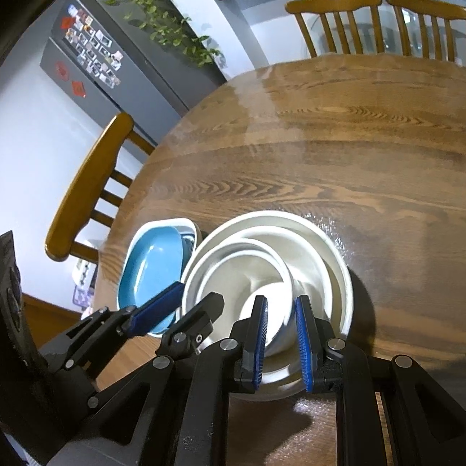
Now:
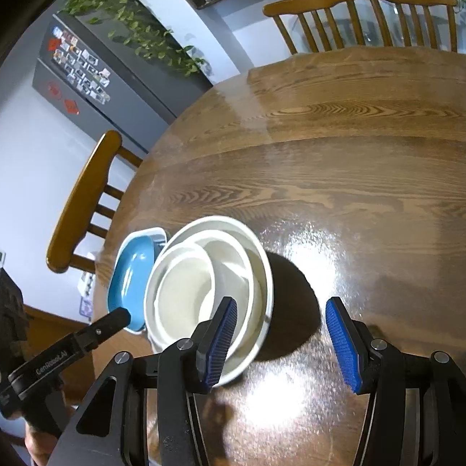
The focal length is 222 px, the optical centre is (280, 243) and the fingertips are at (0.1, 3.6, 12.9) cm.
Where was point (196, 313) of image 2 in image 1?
[237, 311]
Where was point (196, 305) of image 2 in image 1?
[238, 304]
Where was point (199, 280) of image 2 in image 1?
[244, 281]
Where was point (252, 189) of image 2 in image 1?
[294, 185]
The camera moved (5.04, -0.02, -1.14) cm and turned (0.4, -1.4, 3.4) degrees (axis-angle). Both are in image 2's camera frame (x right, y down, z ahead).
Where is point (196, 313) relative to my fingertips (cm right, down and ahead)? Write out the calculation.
Same point in image 1: (237, 311)
Lens distortion: too large to triangulate
Depth ≈ 19.8 cm
Right of the camera ≈ -8.2 cm
Down from the camera ≈ 6.7 cm
From the fingertips = (right, down, depth) - fingertips = (-8.2, 6.7, 19.8) - (0.1, 3.6, 12.9) = (-8.3, 3.1, 6.9) cm
Between the fingers? no
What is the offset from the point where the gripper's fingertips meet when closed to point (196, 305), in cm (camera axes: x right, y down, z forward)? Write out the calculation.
Same point in image 1: (238, 304)
Lens distortion: too large to triangulate
Depth ≈ 19.8 cm
Right of the camera ≈ -8.1 cm
Down from the camera ≈ 6.0 cm
From the fingertips = (right, down, depth) - fingertips = (-8.1, 6.0, 19.8) - (0.1, 3.6, 12.9) = (-8.2, 2.4, 6.9) cm
Between the fingers? no
